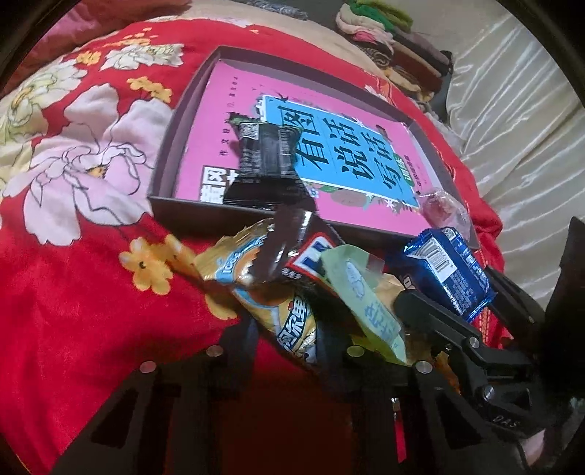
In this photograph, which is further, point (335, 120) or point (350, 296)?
point (335, 120)

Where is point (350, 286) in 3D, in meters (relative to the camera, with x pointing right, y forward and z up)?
(0.027, 0.093, -0.016)

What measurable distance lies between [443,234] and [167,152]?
0.542ft

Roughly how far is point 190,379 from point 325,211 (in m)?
0.13

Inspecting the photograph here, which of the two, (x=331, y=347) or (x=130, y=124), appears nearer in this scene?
(x=331, y=347)

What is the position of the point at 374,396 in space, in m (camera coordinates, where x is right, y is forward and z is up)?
(0.027, 0.056, -0.045)

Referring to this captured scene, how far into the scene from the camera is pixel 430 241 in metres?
0.11

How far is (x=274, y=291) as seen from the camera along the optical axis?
0.09 meters

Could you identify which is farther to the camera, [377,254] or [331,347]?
[377,254]

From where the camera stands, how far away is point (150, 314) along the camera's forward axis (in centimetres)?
8.2

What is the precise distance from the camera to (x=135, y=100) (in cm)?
10.7

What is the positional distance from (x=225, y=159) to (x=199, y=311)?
9.7cm

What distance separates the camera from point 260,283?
3.30 inches

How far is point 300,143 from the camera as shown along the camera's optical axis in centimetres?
17.2

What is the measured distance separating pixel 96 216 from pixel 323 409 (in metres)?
0.14

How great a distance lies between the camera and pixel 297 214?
8.9 cm

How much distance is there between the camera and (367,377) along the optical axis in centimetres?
6.5

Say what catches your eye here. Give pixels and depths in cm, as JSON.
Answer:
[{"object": "yellow foil snack packet", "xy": [289, 314], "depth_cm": 9.1}]
